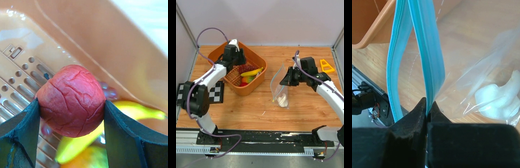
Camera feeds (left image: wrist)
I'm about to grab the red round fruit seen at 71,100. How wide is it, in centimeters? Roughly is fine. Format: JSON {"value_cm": 6}
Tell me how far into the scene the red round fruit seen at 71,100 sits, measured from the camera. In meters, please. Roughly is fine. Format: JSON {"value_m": 0.12}
